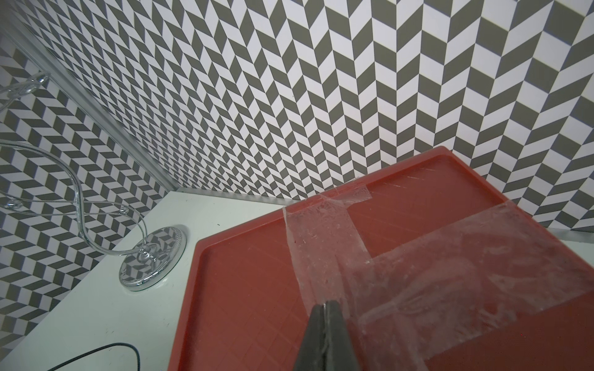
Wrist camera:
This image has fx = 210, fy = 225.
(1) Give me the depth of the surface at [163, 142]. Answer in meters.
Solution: 0.577
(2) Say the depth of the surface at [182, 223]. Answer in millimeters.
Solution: 554
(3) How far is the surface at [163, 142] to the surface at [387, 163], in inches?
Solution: 22.8
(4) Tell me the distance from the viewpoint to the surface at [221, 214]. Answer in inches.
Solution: 21.3
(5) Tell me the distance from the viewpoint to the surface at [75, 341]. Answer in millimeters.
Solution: 407
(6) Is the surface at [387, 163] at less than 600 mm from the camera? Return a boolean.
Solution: true
